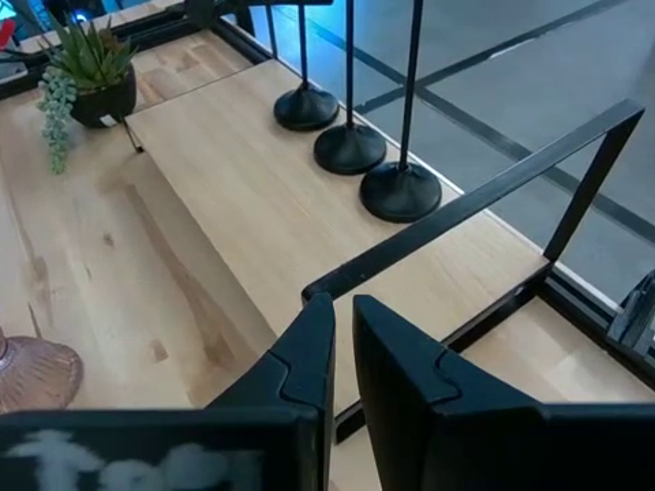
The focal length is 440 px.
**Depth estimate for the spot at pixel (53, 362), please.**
Around 33.0 cm.

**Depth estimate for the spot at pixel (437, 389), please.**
Around 6.4 cm.

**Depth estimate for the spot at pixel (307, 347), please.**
Around 7.7 cm.

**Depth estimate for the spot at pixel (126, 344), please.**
Around 35.3 cm.

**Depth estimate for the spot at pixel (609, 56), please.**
Around 218.8 cm.

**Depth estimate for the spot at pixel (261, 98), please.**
Around 49.4 cm.

